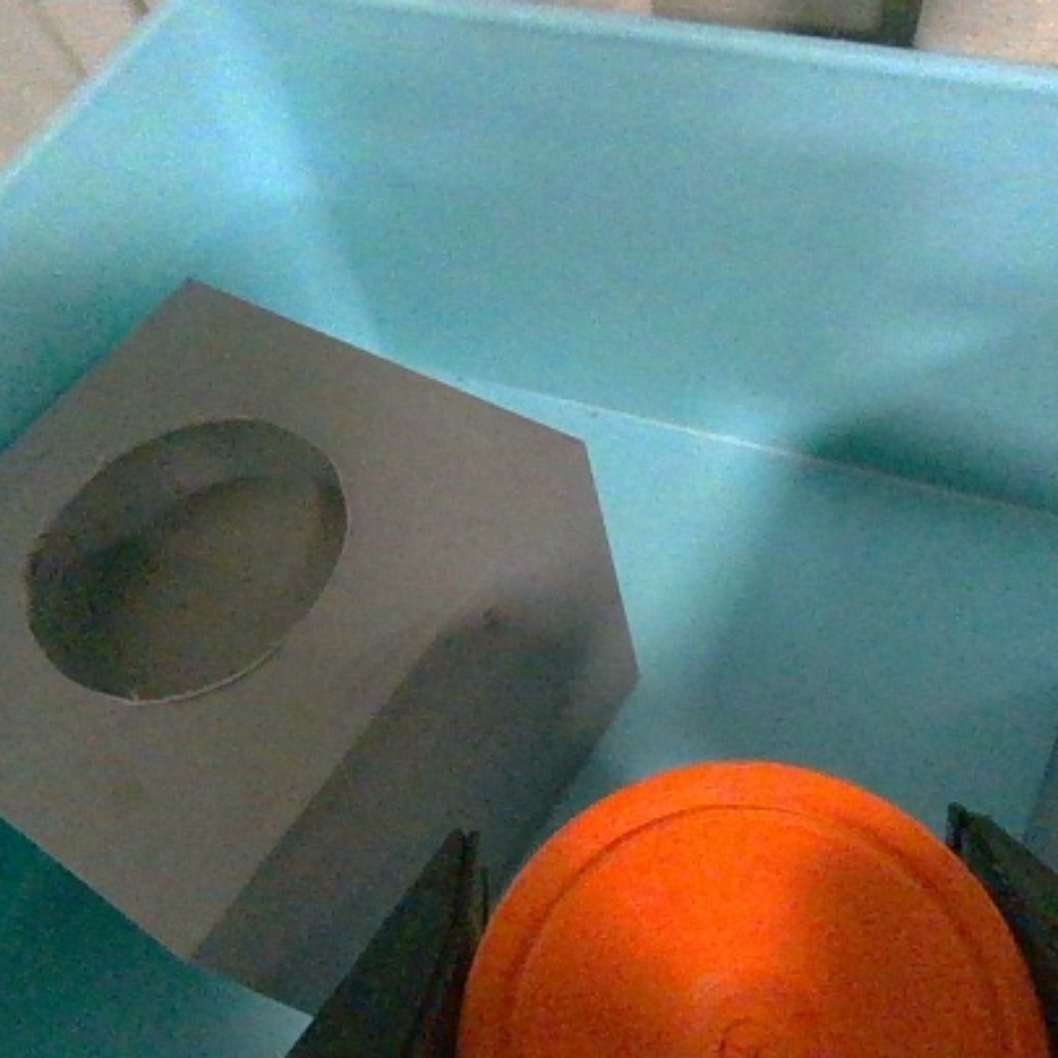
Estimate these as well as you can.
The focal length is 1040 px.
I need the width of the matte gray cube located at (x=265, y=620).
11 centimeters
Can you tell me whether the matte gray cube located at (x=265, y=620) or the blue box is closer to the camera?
the matte gray cube
